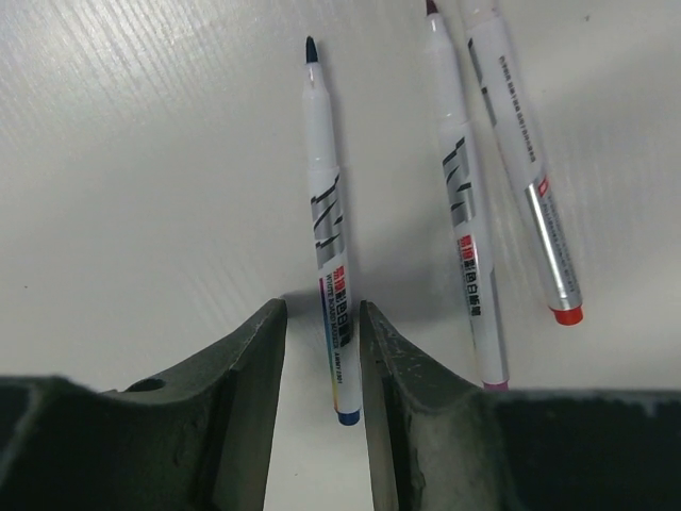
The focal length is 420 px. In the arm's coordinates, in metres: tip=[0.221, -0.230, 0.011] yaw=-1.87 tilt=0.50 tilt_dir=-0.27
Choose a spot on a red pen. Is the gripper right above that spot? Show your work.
Red pen: pixel (524, 160)
Spot straight below the gripper: (342, 310)
Error right in the picture ≈ 0.052 m
Error up in the picture ≈ 0.054 m
Picture right, in the arm's axes = (cos(yaw), sin(yaw)) = (cos(-1.87), sin(-1.87)) = (-0.295, -0.956)
Picture up, in the arm's axes = (-sin(yaw), cos(yaw)) = (0.956, -0.295)
Move = error right · picture right + error up · picture up = 0.052 · (-0.295, -0.956) + 0.054 · (0.956, -0.295) = (0.036, -0.066) m
Target = tip + move = (0.221, -0.230) + (0.036, -0.066) = (0.257, -0.296) m
Distance to move = √(0.036² + (-0.066)²) = 0.075 m
Lined up (within 0.02 m)? 0.075 ≥ 0.02, so no
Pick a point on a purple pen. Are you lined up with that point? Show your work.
Purple pen: pixel (465, 213)
Spot straight below the gripper: (342, 310)
Error right in the picture ≈ 0.038 m
Error up in the picture ≈ 0.038 m
Picture right, in the arm's axes = (cos(yaw), sin(yaw)) = (cos(-1.87), sin(-1.87)) = (-0.295, -0.956)
Picture up, in the arm's axes = (-sin(yaw), cos(yaw)) = (0.956, -0.295)
Move = error right · picture right + error up · picture up = 0.038 · (-0.295, -0.956) + 0.038 · (0.956, -0.295) = (0.025, -0.048) m
Target = tip + move = (0.221, -0.230) + (0.025, -0.048) = (0.246, -0.278) m
Distance to move = √(0.025² + (-0.048)²) = 0.054 m
Lined up (within 0.02 m)? 0.054 ≥ 0.02, so no
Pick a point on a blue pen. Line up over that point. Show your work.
Blue pen: pixel (332, 266)
Spot straight below the gripper: (342, 310)
Error right in the picture ≈ -0.004 m
Error up in the picture ≈ 0.020 m
Picture right, in the arm's axes = (cos(yaw), sin(yaw)) = (cos(-1.87), sin(-1.87)) = (-0.295, -0.956)
Picture up, in the arm's axes = (-sin(yaw), cos(yaw)) = (0.956, -0.295)
Move = error right · picture right + error up · picture up = -0.004 · (-0.295, -0.956) + 0.020 · (0.956, -0.295) = (0.020, -0.002) m
Target = tip + move = (0.221, -0.230) + (0.020, -0.002) = (0.241, -0.232) m
Distance to move = √(0.020² + (-0.002)²) = 0.02010 m
Lined up before moving (within 0.02 m)? 0.02010 ≥ 0.02, so no
